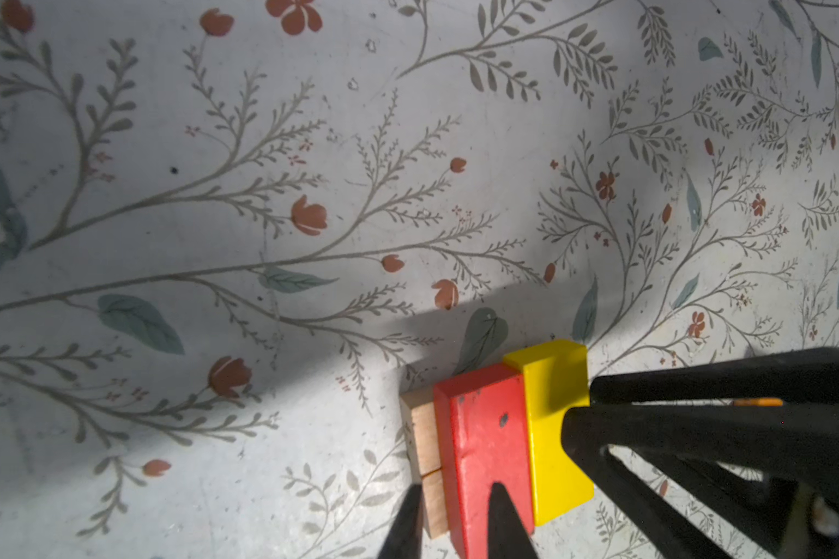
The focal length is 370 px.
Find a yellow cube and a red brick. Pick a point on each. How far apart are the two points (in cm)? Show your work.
Yellow cube: at (554, 369), depth ~ 13.6 cm
Red brick: at (478, 401), depth ~ 12.2 cm
Difference in the image plane ~ 3.0 cm
Depth difference = 13.6 - 12.2 = 1.4 cm
Straight-line distance = sqrt(difference in the image plane**2 + depth difference**2) = sqrt(3.0**2 + 1.4**2) = 3.3 cm
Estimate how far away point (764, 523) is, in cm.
11.9
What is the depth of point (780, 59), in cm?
23.5
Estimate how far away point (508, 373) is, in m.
0.13
